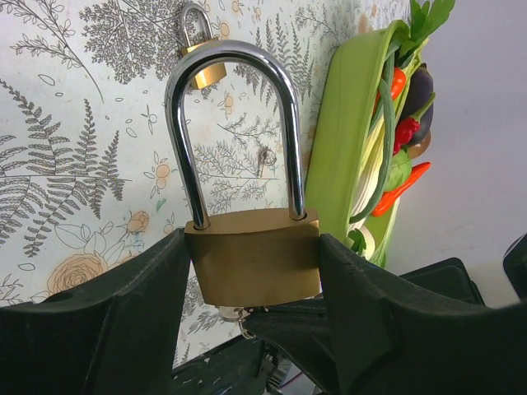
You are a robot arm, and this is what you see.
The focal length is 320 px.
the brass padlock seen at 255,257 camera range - 13.2 cm
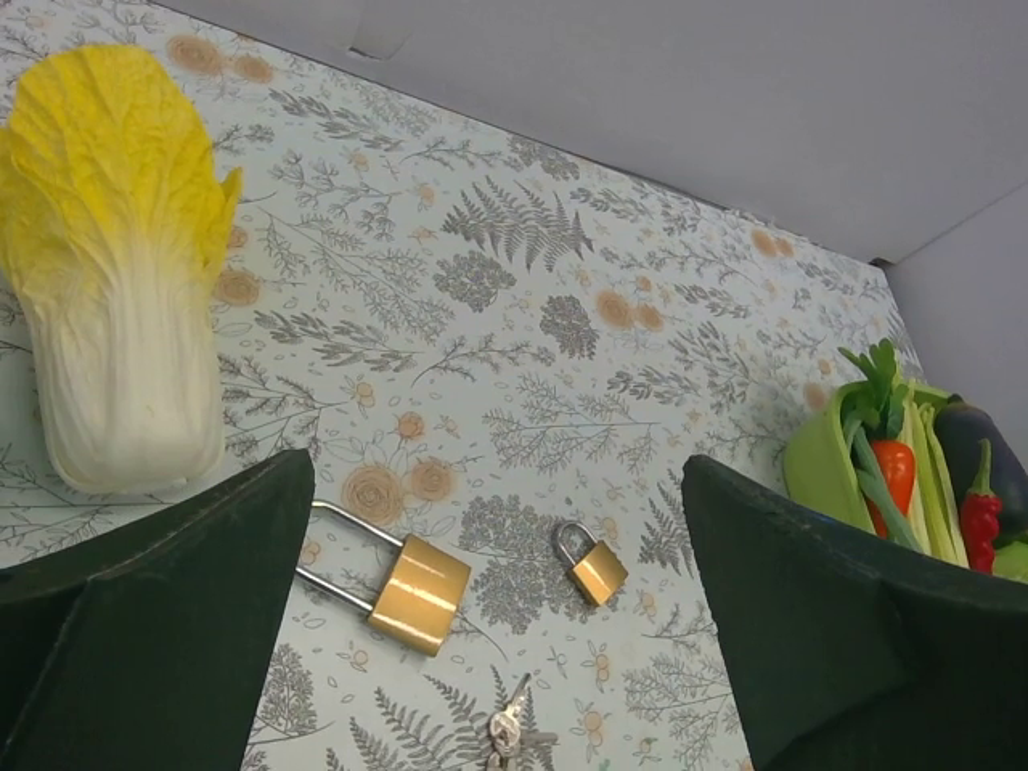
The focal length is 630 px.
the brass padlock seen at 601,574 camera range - 42.8 cm
